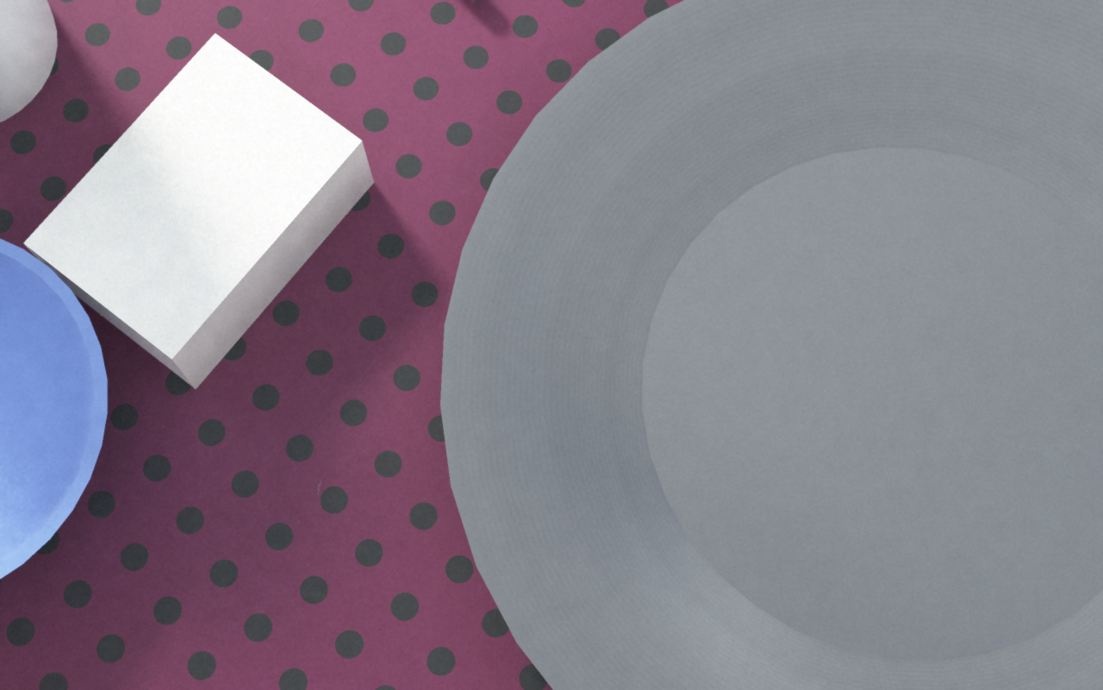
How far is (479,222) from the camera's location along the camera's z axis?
40.7 centimetres

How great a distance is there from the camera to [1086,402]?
16.01 inches

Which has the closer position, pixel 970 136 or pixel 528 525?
pixel 528 525

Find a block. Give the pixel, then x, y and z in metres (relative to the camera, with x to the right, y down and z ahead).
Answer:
[204,210], at (-0.081, -0.032, 0.399)

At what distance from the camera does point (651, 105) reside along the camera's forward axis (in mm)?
420

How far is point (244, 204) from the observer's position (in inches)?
15.74

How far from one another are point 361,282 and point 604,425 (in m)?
0.071

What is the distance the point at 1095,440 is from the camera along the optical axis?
404mm

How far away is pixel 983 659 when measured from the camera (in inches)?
15.31

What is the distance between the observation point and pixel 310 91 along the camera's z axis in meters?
0.437

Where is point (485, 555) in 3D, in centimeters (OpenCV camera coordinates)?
(-1.5, 4.8, 38.4)

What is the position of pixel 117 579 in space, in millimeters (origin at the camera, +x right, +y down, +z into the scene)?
(-102, 55, 401)

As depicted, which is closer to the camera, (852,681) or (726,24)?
(852,681)

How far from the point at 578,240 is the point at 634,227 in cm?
1.5

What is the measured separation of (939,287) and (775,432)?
0.181 feet

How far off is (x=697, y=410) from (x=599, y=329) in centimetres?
3.0

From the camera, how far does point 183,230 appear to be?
0.398 meters

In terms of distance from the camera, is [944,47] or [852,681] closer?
[852,681]
